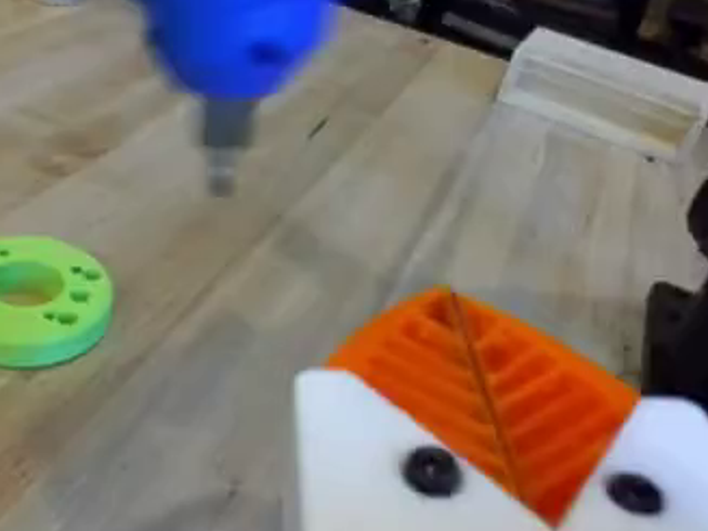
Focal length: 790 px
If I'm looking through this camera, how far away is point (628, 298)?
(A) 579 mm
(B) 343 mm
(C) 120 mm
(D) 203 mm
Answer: A
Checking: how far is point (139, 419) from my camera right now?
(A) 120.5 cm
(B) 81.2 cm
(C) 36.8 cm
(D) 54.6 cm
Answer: C
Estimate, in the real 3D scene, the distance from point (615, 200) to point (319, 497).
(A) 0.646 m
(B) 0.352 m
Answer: A
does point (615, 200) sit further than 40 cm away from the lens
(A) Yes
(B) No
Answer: A
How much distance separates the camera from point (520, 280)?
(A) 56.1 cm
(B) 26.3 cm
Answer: A
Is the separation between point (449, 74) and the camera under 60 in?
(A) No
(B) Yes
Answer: B
